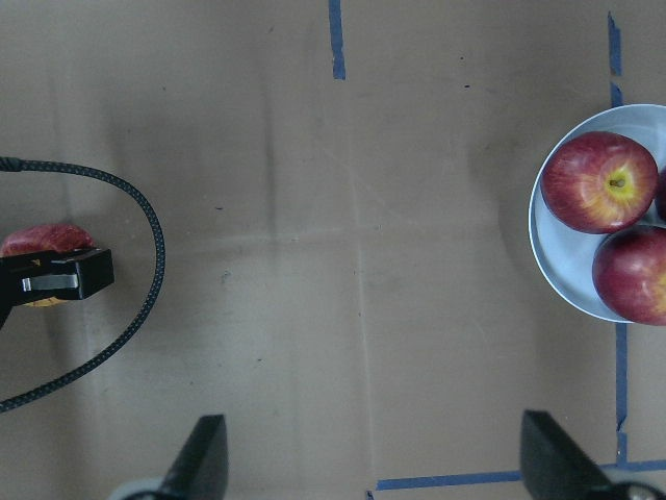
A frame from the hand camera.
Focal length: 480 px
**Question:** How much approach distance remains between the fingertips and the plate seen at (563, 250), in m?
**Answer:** Around 0.261 m to go.

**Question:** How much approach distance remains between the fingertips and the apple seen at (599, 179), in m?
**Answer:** Around 0.201 m to go.

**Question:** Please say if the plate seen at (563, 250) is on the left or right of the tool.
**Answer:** I'd say right.

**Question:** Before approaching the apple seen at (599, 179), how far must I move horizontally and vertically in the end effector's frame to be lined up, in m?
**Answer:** Move 0.179 m to the right and 0.087 m up.

